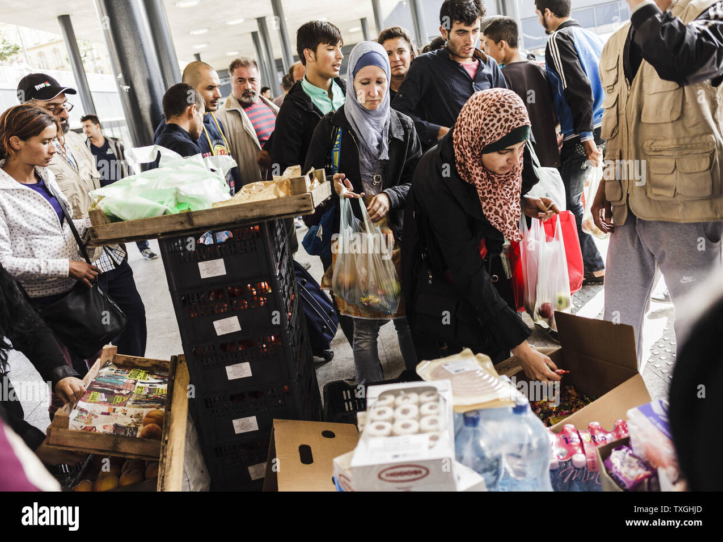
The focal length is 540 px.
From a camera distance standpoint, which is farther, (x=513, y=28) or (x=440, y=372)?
(x=513, y=28)

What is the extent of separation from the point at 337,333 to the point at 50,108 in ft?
8.05

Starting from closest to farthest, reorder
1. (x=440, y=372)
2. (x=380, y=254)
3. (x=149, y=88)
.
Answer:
(x=440, y=372)
(x=380, y=254)
(x=149, y=88)

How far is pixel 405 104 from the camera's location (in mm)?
3404

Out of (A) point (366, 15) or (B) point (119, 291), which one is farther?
(A) point (366, 15)

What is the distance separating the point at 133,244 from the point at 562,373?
917 cm

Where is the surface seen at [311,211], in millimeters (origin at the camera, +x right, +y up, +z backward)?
(-162, 194, -1756)

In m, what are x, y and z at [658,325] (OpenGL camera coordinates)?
(1.85, -0.34, -3.38)

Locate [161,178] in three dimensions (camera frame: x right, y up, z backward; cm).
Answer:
(-68, 32, -185)

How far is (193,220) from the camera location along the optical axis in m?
1.73

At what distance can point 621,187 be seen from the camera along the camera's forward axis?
2.15 metres

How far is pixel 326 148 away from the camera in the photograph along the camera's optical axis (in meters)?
2.60

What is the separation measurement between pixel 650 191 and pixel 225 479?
1.94 metres

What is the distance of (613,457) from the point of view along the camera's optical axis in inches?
49.0

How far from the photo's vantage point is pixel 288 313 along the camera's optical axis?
2063mm

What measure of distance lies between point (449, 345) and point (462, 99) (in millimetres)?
1798

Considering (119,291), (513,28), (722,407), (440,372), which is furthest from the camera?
(513,28)

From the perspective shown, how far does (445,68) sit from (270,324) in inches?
86.8

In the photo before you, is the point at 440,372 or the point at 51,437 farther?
the point at 51,437

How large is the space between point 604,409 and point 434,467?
3.04 feet

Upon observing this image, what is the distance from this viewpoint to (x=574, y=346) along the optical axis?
6.75 ft

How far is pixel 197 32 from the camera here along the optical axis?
54.8 ft

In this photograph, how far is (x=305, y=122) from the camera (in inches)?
121
